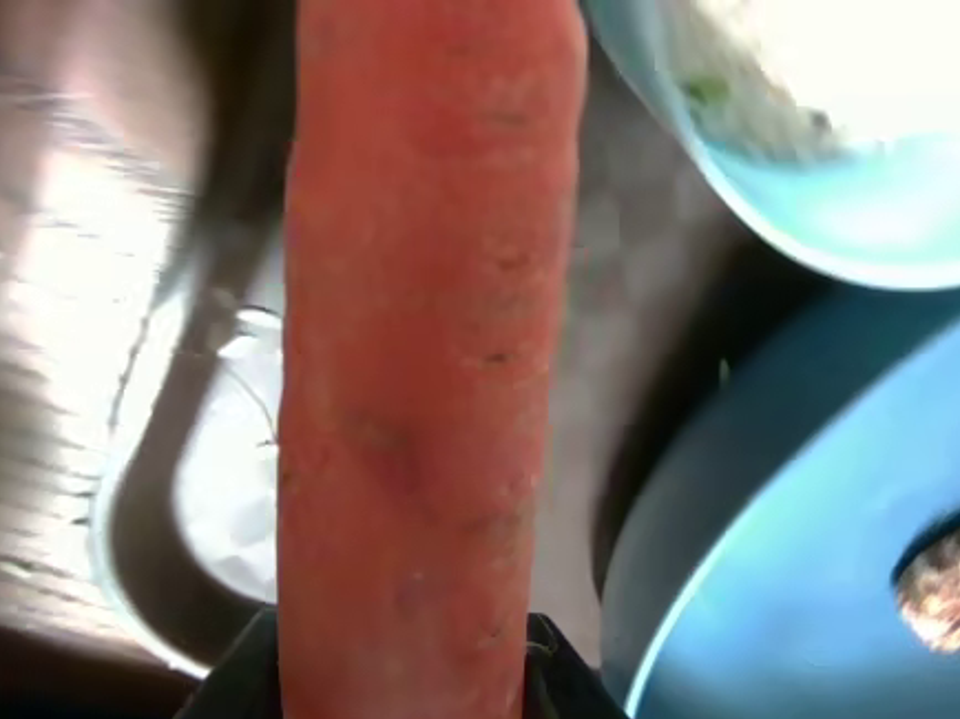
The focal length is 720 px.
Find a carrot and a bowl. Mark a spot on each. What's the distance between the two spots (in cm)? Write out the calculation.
Carrot: pixel (430, 211), depth ≈ 6.4 cm
Bowl: pixel (934, 213), depth ≈ 11.3 cm
Gap across the image ≈ 8.2 cm
Depth gap = 11.3 - 6.4 = 4.9 cm
Distance = √(gap across the image² + depth gap²) = √(8.2² + 4.9²) = 9.6 cm
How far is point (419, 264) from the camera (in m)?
0.065
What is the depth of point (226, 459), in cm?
14.9
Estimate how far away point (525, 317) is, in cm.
6.9
